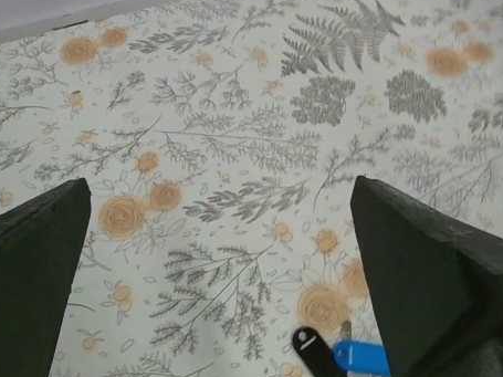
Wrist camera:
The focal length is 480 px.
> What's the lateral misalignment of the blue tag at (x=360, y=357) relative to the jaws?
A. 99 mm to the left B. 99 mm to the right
B
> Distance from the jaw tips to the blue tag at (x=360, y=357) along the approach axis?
10 mm
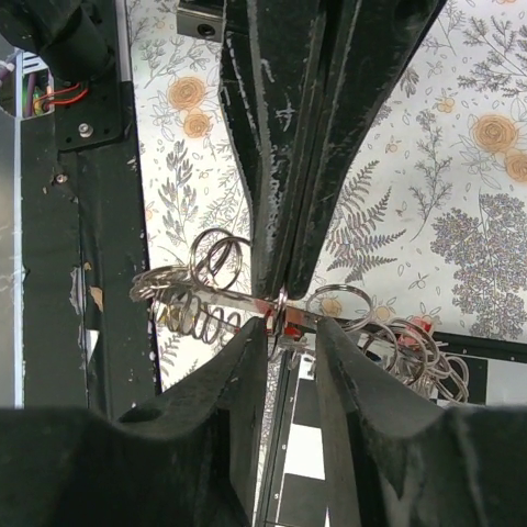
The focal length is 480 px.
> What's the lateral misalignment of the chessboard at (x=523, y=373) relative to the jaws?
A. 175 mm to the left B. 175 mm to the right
B
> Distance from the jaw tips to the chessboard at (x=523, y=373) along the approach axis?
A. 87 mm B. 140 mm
A
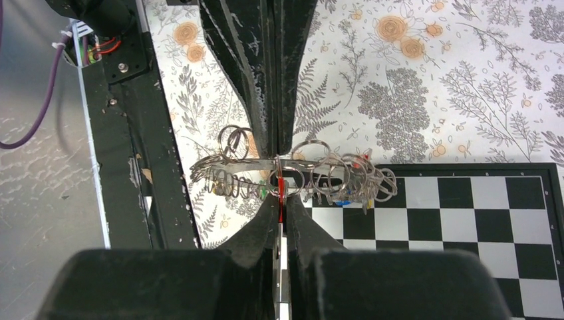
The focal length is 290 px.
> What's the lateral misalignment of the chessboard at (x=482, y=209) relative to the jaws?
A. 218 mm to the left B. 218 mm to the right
B
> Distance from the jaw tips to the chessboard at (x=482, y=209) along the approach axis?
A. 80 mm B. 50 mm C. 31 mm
A
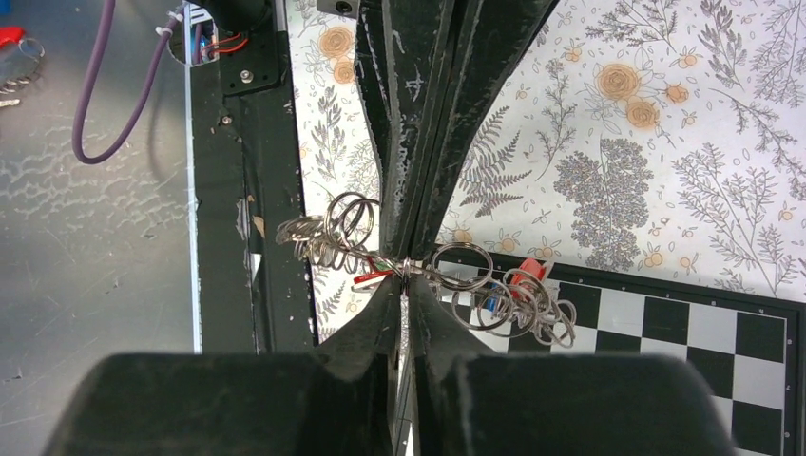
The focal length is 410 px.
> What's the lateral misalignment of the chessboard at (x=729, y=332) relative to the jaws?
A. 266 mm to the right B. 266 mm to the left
A
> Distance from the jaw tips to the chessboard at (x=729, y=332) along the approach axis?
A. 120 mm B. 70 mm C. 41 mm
B
